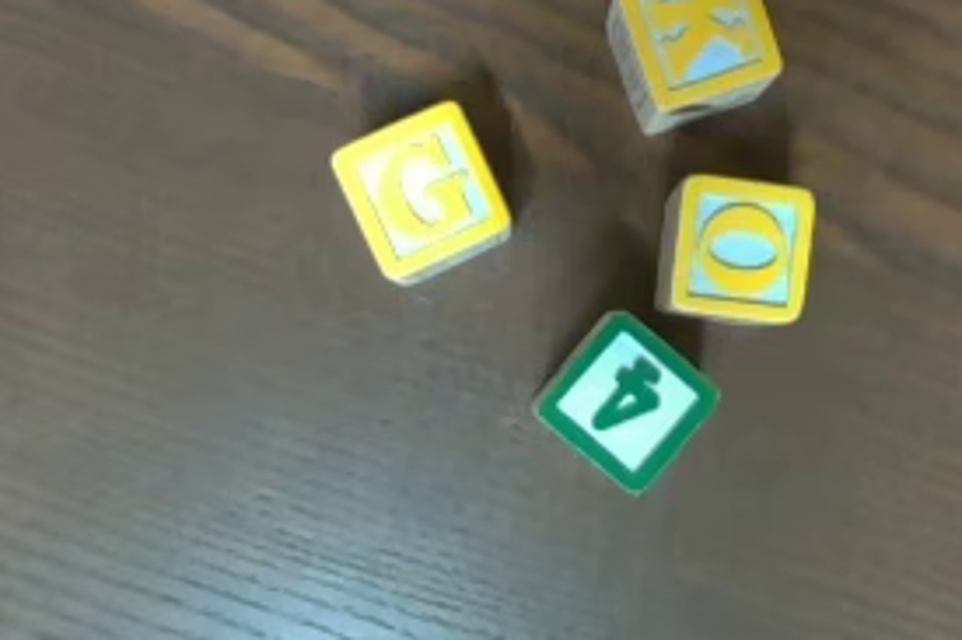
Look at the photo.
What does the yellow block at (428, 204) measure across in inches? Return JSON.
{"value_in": 1.2}
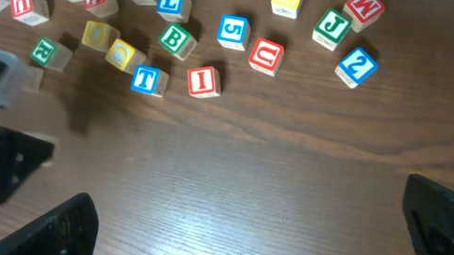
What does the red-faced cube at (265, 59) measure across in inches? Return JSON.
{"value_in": 1.3}
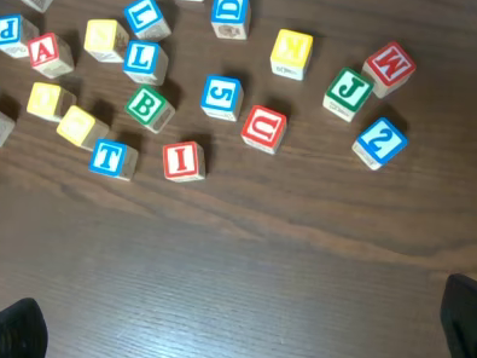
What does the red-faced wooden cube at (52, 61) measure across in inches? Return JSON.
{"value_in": 1.5}
